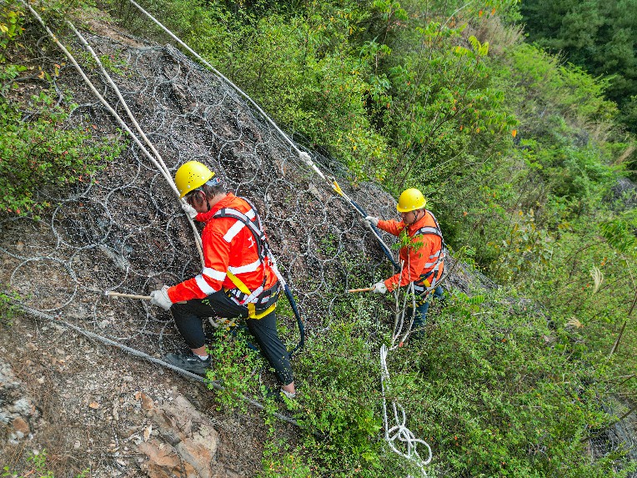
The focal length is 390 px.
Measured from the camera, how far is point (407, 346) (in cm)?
439

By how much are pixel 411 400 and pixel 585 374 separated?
2.15m

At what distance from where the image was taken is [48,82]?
12.4ft

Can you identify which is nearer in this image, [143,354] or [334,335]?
[143,354]

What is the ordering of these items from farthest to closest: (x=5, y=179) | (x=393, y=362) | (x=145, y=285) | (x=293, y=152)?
(x=293, y=152)
(x=393, y=362)
(x=145, y=285)
(x=5, y=179)

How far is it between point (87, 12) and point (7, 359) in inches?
155

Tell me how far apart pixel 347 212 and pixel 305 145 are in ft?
4.16

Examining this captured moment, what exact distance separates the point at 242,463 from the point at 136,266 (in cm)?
188

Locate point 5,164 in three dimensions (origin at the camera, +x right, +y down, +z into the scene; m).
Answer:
(-2.27, -0.54, 2.85)

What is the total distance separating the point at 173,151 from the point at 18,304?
6.71 feet

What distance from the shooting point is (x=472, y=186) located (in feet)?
24.2

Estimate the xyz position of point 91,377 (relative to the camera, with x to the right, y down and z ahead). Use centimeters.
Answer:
(-167, 102, 289)

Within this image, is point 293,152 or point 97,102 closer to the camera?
point 97,102

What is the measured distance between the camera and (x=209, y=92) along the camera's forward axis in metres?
4.95

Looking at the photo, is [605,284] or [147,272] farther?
[605,284]

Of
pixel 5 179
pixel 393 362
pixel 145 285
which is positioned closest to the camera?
pixel 5 179

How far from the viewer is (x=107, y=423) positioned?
9.12 feet

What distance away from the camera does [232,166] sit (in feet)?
15.1

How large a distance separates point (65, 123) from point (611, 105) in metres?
19.0

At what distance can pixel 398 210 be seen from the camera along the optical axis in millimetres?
4598

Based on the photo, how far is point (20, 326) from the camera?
9.34 ft

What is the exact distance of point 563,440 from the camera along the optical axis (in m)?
3.75

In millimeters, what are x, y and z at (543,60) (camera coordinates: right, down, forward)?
(7899, -6272, 13836)
